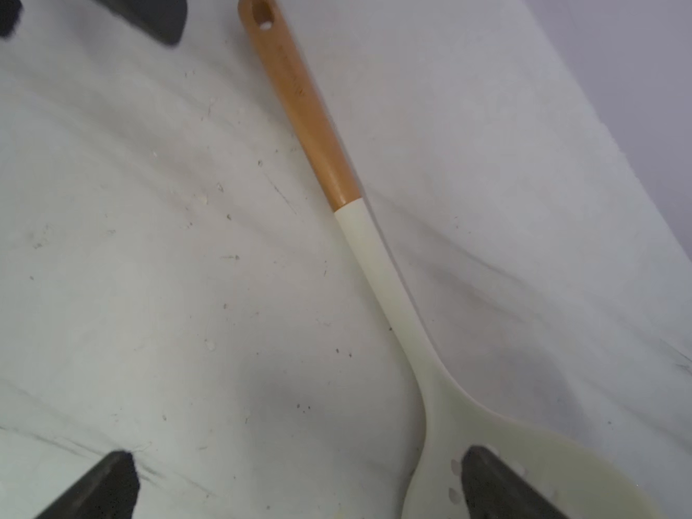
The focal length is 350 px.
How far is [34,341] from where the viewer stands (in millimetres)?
129

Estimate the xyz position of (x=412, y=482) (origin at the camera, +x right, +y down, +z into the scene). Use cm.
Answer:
(3.2, 10.6, 18.3)

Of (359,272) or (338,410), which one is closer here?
(338,410)

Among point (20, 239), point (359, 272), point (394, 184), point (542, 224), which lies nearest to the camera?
point (20, 239)

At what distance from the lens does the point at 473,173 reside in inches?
9.87

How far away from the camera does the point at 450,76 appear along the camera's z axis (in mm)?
264

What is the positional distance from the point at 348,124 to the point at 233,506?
20.0 centimetres

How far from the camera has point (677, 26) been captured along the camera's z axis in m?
0.286

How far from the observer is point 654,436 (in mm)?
259

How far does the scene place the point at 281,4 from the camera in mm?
222

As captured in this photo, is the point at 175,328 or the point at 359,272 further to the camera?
the point at 359,272

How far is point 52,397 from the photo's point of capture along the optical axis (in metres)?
0.128

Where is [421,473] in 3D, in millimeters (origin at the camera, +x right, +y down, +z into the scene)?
(37, 103, 186)

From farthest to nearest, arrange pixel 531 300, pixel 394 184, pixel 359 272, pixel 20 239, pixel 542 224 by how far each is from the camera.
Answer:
pixel 542 224 > pixel 531 300 > pixel 394 184 > pixel 359 272 > pixel 20 239

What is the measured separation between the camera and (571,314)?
0.839 ft

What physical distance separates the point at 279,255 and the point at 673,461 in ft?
0.940

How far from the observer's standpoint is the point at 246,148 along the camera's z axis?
0.622 feet

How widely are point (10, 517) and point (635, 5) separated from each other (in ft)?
1.521

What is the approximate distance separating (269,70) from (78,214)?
4.72 inches

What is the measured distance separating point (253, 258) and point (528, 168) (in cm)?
20.8

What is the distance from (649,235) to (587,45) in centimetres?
15.1

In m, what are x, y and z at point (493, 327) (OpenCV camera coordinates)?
(0.087, 0.038, 0.228)
